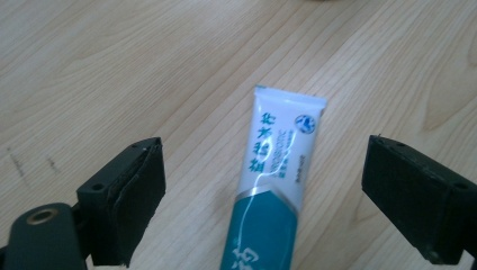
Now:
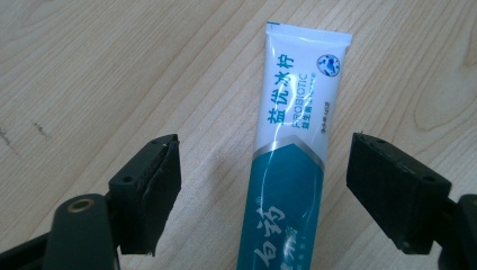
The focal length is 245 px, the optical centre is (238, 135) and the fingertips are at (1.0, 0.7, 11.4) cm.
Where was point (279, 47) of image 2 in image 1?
[264, 106]
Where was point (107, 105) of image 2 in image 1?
[113, 146]
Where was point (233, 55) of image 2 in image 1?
[226, 111]
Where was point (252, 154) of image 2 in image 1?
[235, 198]
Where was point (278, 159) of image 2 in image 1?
[256, 204]
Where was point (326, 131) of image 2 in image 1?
[302, 181]
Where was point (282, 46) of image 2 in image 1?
[267, 106]
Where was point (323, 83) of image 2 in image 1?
[299, 139]
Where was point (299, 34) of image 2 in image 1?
[282, 96]
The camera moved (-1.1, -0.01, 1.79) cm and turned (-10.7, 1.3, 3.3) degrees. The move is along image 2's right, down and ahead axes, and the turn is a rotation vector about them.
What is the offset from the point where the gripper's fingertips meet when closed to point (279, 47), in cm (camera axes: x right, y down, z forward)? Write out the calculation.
Match in image 1: (264, 106)
Lens distortion: small
With the camera's turn undone = (264, 106) rotated by (10.7, -1.3, -3.3) degrees = (256, 57)
Disparity in x = 256 - 279 = -23 px
Pixels from centre = 256 - 238 = 18 px
Depth = (focal length * move right - pixels from centre * move ahead) / disparity = (245 * (-1.1) - 18 * 1.79) / (-23) = (-269.5 - 32.22) / (-23) = -301.72 / (-23) = 13.1 cm
Right of the camera = (x - centre x) * depth / focal length = (279 - 238) * 13.1 / 245 = 2.2 cm
Down from the camera = (y - centre y) * depth / focal length = (47 - 135) * 13.1 / 245 = -4.7 cm
Offset = (right, down, depth) - fingertips = (2.2, -4.7, 13.1) - (1.0, 0.7, 11.4) = (1.2, -5.4, 1.7) cm
Would closing now pinch that exact spot? no
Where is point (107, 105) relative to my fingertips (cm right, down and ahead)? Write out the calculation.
Match in image 1: (113, 146)
Lens distortion: small
With the camera's turn undone = (113, 146) rotated by (10.7, -1.3, -3.3) degrees = (105, 107)
Disparity in x = 105 - 107 = -2 px, too small to triangulate
Estimated depth ≈ 15.1 cm
Right of the camera = (x - centre x) * depth / focal length = (107 - 238) * 15.1 / 245 = -8.1 cm
Down from the camera = (y - centre y) * depth / focal length = (105 - 135) * 15.1 / 245 = -1.8 cm
Offset = (right, down, depth) - fingertips = (-8.1, -1.8, 15.1) - (1.0, 0.7, 11.4) = (-9.1, -2.5, 3.7) cm
Would closing now pinch that exact spot? no
